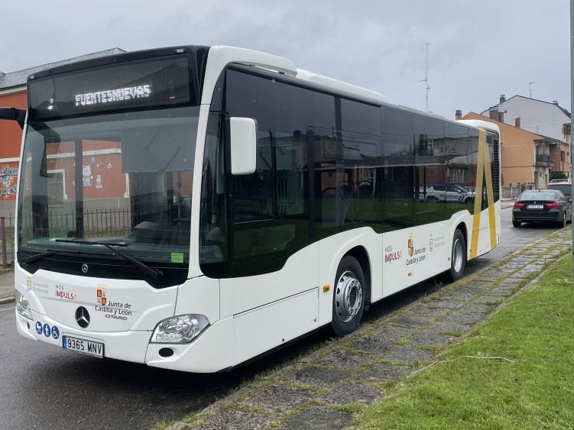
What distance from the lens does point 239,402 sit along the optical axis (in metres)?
4.57

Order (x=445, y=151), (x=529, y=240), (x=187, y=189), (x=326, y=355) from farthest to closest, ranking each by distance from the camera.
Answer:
(x=529, y=240)
(x=445, y=151)
(x=326, y=355)
(x=187, y=189)

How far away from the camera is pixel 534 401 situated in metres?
4.23

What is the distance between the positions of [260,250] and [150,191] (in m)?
1.08

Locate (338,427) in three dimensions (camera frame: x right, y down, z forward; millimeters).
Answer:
(363, 1513, 4091)

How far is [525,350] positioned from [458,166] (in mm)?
5411

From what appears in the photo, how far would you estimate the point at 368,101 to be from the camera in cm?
737

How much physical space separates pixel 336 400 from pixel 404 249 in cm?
393

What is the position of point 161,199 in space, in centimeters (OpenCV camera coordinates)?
(-102, -12, 460)

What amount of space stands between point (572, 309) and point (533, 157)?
67051 mm

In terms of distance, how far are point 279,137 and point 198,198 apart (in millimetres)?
1291

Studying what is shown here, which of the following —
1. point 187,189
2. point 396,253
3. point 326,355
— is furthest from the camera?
point 396,253

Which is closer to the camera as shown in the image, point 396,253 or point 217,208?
point 217,208

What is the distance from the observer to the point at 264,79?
523 centimetres

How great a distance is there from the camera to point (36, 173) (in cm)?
532

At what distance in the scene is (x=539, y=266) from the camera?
38.7 feet

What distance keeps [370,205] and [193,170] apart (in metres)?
3.27

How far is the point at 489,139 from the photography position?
12267 mm

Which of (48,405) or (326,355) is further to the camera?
(326,355)

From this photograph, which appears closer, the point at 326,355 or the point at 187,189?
the point at 187,189

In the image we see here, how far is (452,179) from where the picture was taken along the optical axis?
1004cm

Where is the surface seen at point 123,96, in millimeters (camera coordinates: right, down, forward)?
(-1401, -1015, 4840)

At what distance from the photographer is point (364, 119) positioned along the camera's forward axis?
7230 millimetres
